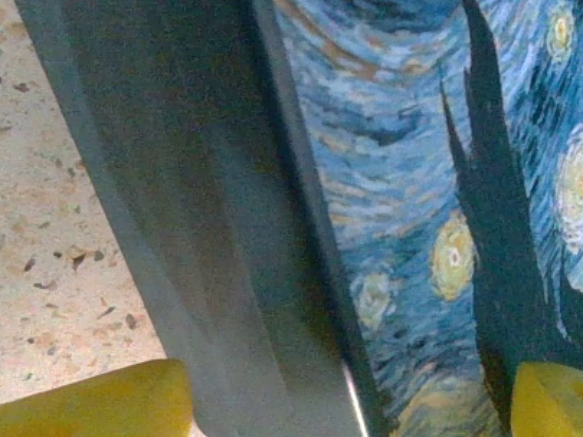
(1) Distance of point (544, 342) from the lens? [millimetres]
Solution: 94 millimetres.
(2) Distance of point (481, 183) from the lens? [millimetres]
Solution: 74 millimetres.
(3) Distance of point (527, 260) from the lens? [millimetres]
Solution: 86 millimetres.
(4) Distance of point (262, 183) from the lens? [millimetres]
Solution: 60 millimetres.
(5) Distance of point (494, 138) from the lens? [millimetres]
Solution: 74 millimetres.
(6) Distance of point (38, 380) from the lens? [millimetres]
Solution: 118 millimetres.
